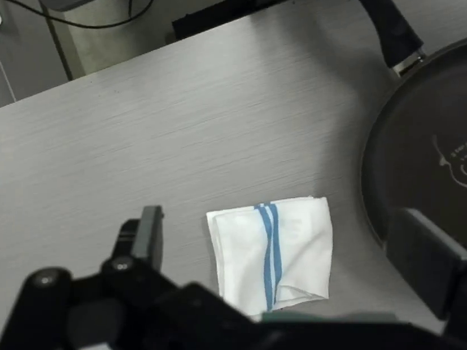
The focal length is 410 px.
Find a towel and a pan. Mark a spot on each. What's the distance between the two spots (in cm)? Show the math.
Towel: at (270, 236), depth ≈ 58.3 cm
Pan: at (460, 156), depth ≈ 53.5 cm
Difference in the image plane ≈ 26.1 cm
Depth difference = 58.3 − 53.5 = 4.8 cm
Distance = √(difference in the image plane² + depth difference²) = √(26.1² + 4.8²) = 26.5 cm
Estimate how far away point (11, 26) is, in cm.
118.4
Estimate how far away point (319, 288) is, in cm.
58.7
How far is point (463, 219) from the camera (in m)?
0.551
